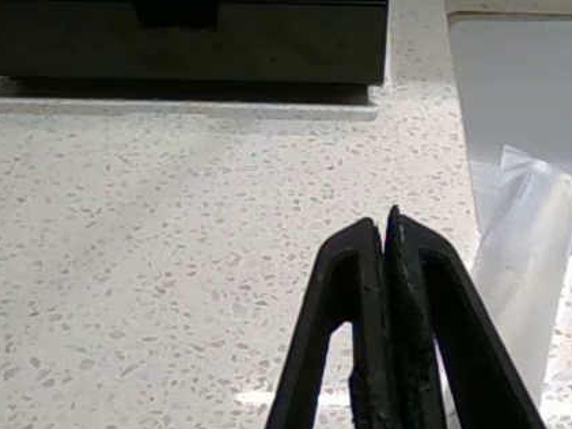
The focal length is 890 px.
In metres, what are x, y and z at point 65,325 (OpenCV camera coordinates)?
(-0.083, 0.042, 0.336)

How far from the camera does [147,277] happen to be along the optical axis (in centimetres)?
35.8

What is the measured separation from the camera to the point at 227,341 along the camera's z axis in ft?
1.068

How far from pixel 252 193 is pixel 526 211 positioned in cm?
12.3

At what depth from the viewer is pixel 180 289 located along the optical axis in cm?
35.0

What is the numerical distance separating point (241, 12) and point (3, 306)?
194mm

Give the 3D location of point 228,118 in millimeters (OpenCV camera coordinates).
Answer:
(-29, -49, 469)

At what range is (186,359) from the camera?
0.318 meters

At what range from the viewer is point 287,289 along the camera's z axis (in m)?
0.349

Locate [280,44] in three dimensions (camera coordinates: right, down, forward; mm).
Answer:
(-2, -86, 461)

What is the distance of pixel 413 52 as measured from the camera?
53.8 centimetres

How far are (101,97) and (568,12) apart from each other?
1.064 ft

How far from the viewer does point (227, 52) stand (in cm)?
46.5

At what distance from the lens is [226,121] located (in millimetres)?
466

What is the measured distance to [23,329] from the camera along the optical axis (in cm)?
33.5
